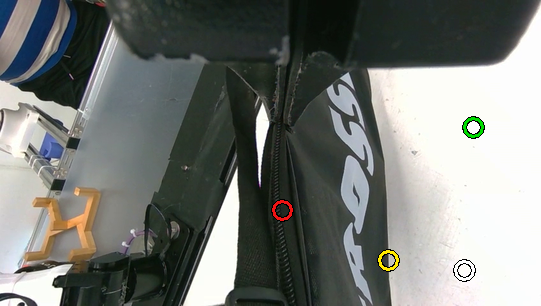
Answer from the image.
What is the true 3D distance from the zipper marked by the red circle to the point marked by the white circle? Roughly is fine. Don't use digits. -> two hundred forty millimetres
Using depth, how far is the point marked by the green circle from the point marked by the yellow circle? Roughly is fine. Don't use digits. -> one hundred fifty-six millimetres
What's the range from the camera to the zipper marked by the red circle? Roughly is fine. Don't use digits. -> one hundred fifteen millimetres
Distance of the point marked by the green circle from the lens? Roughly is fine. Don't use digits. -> two hundred seventy-one millimetres
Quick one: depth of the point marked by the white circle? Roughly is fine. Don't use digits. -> two hundred fifty-four millimetres
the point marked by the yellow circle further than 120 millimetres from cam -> yes
